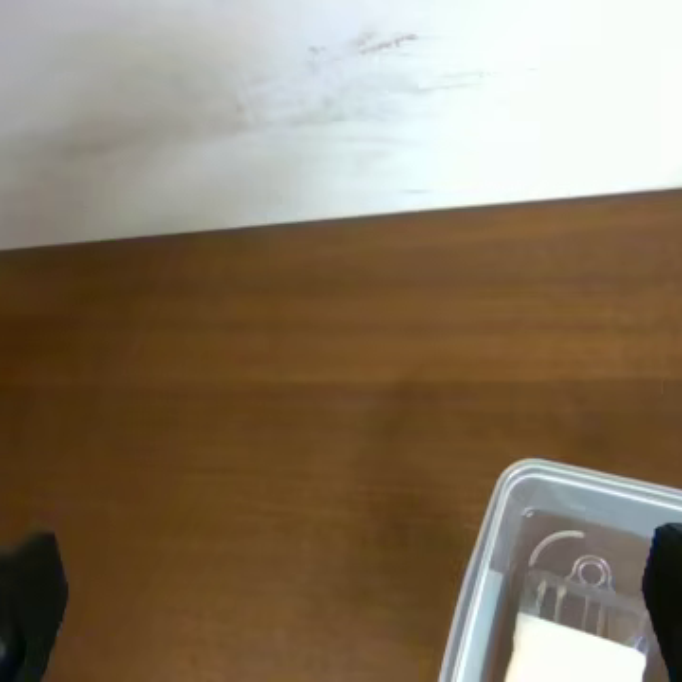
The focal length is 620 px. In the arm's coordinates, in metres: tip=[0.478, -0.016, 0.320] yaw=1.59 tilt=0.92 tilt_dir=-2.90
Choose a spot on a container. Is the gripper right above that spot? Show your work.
Container: pixel (574, 510)
Going straight down, the gripper lands at: (502, 612)
Offset right in the image: about 0.051 m
Offset up in the image: about 0.060 m
Image right, in the arm's axes = (cos(yaw), sin(yaw)) = (cos(1.59), sin(1.59)) = (-0.019, 1.000)
Image up, in the arm's axes = (-sin(yaw), cos(yaw)) = (-1.000, -0.019)
Move = offset right * image right + offset up * image up = 0.051 * (-0.019, 1.000) + 0.060 * (-1.000, -0.019) = (-0.061, 0.050) m
Goal = tip + move = (0.478, -0.016) + (-0.061, 0.050) = (0.417, 0.034) m
Length of the move = sqrt((-0.061)^2 + 0.050^2) = 0.079 m
Lined up (within 0.02 m)? 0.079 >= 0.02, so no
